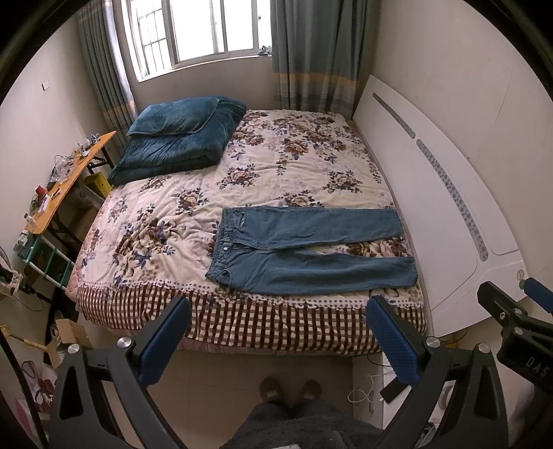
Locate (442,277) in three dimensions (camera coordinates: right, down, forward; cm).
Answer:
(67.8, 18.0, 67.3)

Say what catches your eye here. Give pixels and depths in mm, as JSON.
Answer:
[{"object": "bed", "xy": [173, 221], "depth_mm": 932}]

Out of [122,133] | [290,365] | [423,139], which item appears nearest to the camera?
[423,139]

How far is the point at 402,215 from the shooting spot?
98.7 centimetres

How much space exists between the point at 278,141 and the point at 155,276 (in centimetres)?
107.2

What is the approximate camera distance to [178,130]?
1.164 meters

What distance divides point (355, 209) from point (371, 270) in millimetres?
332

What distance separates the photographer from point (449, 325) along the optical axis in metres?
0.573

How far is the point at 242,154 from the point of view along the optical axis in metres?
1.233

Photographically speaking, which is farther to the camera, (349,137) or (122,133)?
(122,133)

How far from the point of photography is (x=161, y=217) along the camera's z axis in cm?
94.9

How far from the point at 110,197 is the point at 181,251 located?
86.1 cm

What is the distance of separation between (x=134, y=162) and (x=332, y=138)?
136.7 cm

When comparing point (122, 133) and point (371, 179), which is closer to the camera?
point (371, 179)

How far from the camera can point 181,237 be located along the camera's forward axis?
886mm

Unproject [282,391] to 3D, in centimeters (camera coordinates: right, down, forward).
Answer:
(2.4, 82.5, 89.3)

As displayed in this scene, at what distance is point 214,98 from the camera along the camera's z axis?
4.258 feet

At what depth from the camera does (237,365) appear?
975 millimetres
